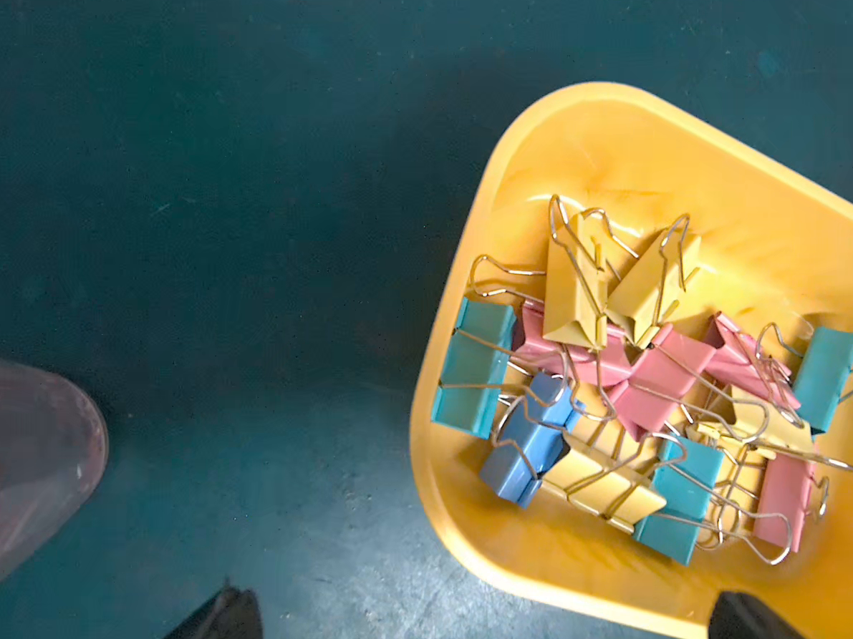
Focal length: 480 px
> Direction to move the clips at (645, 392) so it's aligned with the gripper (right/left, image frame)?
Left.
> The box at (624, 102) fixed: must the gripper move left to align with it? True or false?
False.
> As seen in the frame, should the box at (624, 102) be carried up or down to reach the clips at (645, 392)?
Down.
